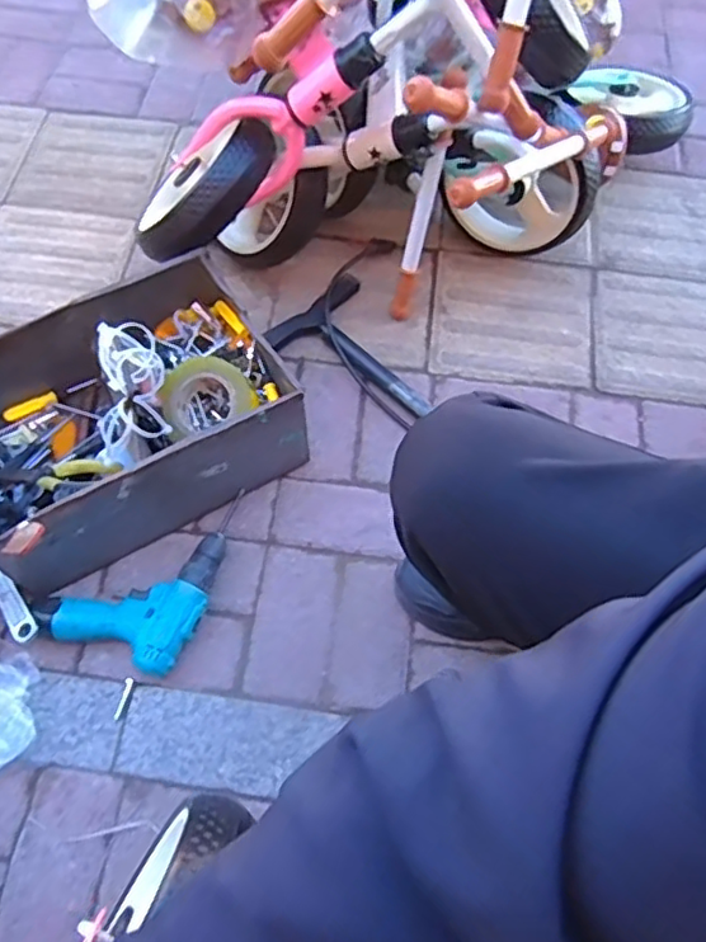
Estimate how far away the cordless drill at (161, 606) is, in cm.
92.9
